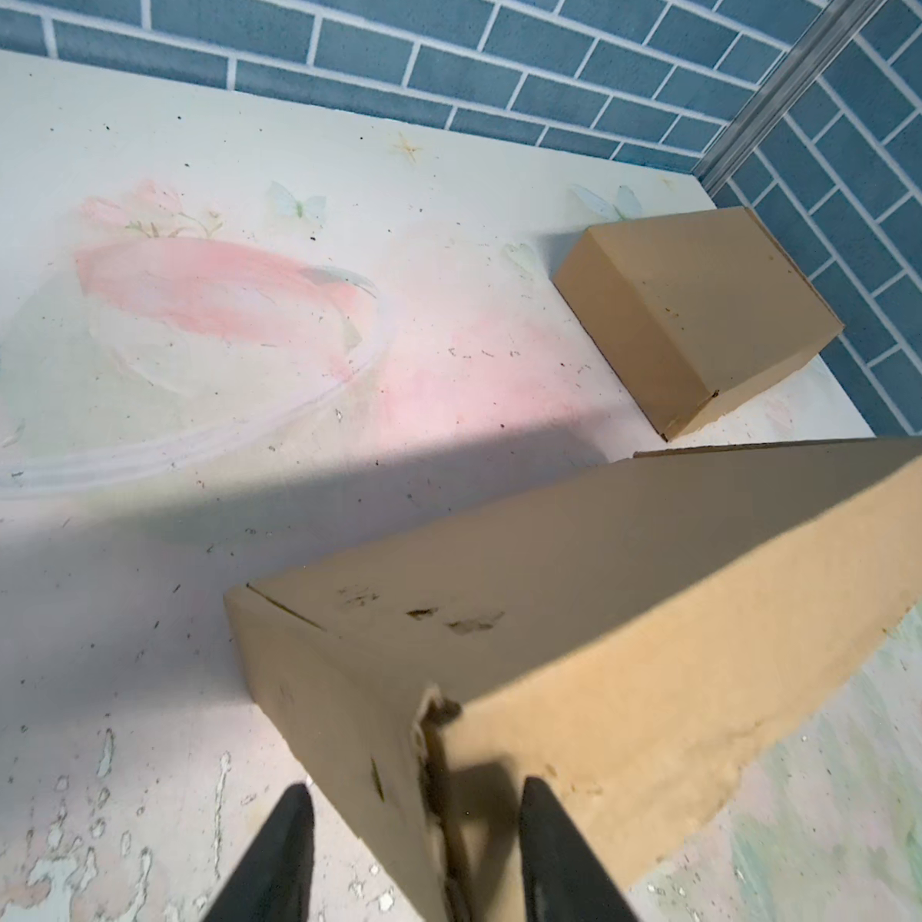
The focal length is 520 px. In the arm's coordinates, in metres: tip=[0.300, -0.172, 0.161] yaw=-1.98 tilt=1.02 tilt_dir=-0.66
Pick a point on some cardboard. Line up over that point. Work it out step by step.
Cardboard: at (608, 628)
Spot straight below the gripper: (406, 804)
Gap right in the image ≈ 0.037 m
Gap up in the image ≈ 0.029 m
Image right, in the arm's axes = (cos(yaw), sin(yaw)) = (cos(-1.98), sin(-1.98)) = (-0.398, -0.917)
Image up, in the arm's axes = (-sin(yaw), cos(yaw)) = (0.917, -0.398)
Move = gap right * image right + gap up * image up = 0.037 * (-0.398, -0.917) + 0.029 * (0.917, -0.398) = (0.012, -0.045) m
Target = tip + move = (0.300, -0.172) + (0.012, -0.045) = (0.312, -0.217) m
Distance to move = sqrt(0.012^2 + (-0.045)^2) = 0.047 m
Lined up before moving (within 0.02 m)? 0.047 >= 0.02, so no
